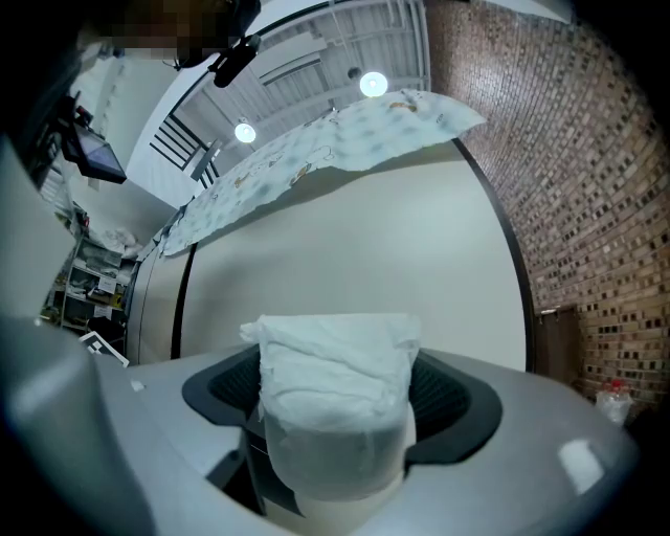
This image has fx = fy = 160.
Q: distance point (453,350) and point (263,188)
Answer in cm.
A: A string stretched from point (453,350) to point (263,188) would measure 47.0 centimetres.
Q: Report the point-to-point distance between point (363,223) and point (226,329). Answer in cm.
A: Point (363,223) and point (226,329) are 34.9 centimetres apart.
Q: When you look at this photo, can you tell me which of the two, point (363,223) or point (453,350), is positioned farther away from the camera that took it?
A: Checking point (363,223) against point (453,350), the farther from the camera turns out to be point (363,223).
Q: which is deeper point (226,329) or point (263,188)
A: Ranking point (226,329) and point (263,188) by depth, the farther comes out as point (263,188).
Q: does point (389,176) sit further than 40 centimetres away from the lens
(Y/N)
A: N
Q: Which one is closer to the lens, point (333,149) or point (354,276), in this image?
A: Depth-wise, of point (333,149) and point (354,276), the nearer is point (354,276).
